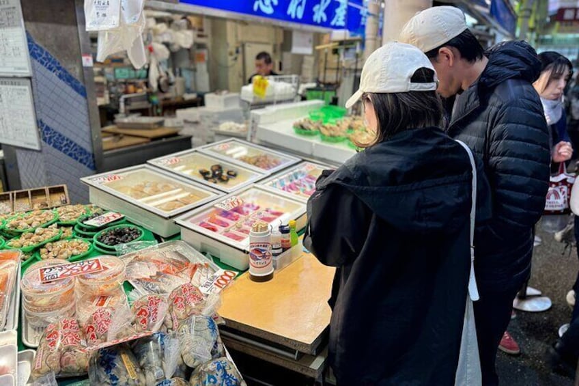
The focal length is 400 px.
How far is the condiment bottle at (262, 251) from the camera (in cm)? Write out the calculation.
Opposite edges: (261, 221), (260, 281)
True span ≈ 30.7 cm
Span in the image = √((261 − 260)² + (281 − 221)²) = 60 px
Distance from the camera = focal length × true span ÷ span in the image = 400 × 30.7 ÷ 60 = 204.7 cm
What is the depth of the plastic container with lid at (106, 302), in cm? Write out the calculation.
Opposite edges: (75, 312), (125, 293)
True span ≈ 22.2 cm
Span in the image = √((125 − 75)² + (312 − 293)²) = 53 px
Distance from the camera = focal length × true span ÷ span in the image = 400 × 22.2 ÷ 53 = 167.5 cm
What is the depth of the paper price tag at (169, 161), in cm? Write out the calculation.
Opposite edges: (154, 162), (181, 161)
True span ≈ 22.2 cm
Span in the image = √((181 − 154)² + (162 − 161)²) = 27 px
Distance from the camera = focal length × true span ÷ span in the image = 400 × 22.2 ÷ 27 = 328.9 cm
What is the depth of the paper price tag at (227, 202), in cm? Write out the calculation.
Opposite edges: (218, 208), (241, 198)
True span ≈ 16.8 cm
Span in the image = √((241 − 218)² + (208 − 198)²) = 25 px
Distance from the camera = focal length × true span ÷ span in the image = 400 × 16.8 ÷ 25 = 268.8 cm
